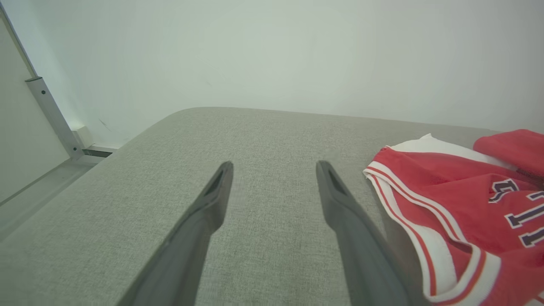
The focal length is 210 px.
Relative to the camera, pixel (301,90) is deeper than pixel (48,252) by 41 cm.
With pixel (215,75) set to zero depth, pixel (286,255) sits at -43 cm.
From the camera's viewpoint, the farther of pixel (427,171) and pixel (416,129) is pixel (416,129).
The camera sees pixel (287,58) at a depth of 57 cm.
